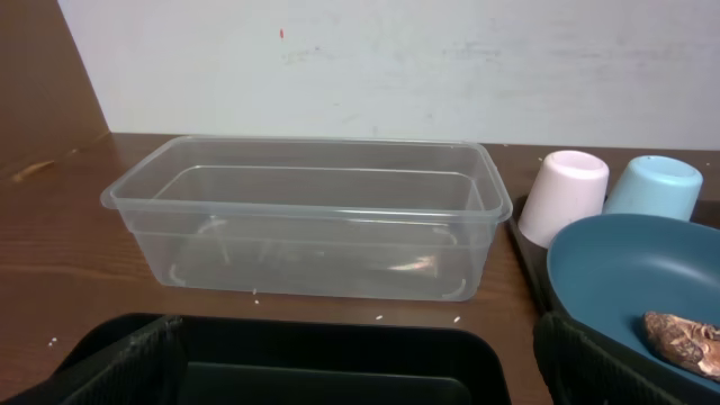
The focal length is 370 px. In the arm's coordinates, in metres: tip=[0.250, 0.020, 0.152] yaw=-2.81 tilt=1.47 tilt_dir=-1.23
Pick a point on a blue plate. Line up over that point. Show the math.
Blue plate: pixel (633, 263)
Going straight down, the gripper lands: below the picture
Error right in the picture ≈ 0.244 m
Error up in the picture ≈ 0.187 m
Picture right, in the arm's axes = (cos(yaw), sin(yaw)) = (cos(-2.81), sin(-2.81)) = (-0.946, -0.326)
Picture up, in the arm's axes = (-sin(yaw), cos(yaw)) = (0.326, -0.946)
Move = error right × picture right + error up × picture up = 0.244 × (-0.946, -0.326) + 0.187 × (0.326, -0.946) = (-0.170, -0.256) m
Goal = tip + move = (0.250, 0.020) + (-0.170, -0.256) = (0.080, -0.236) m
Length of the move = √((-0.170)² + (-0.256)²) = 0.307 m
Already lined up (within 0.02 m)? 0.307 ≥ 0.02, so no
